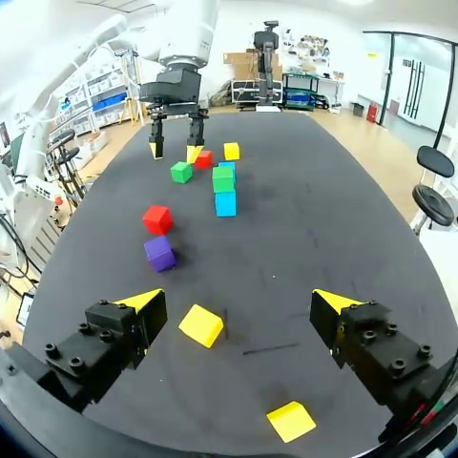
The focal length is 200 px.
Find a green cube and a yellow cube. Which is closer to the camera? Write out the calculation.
Green cube: at (223, 181), depth ≈ 28.5 cm
Yellow cube: at (199, 324), depth ≈ 16.5 cm
Compare the depths: 16.5 < 28.5
Answer: yellow cube
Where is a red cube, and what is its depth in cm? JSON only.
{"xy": [157, 218], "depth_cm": 26.4}
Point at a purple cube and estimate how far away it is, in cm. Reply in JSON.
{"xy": [159, 255], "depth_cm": 22.2}
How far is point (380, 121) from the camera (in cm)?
331.5
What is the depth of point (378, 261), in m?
0.241
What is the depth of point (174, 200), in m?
0.338
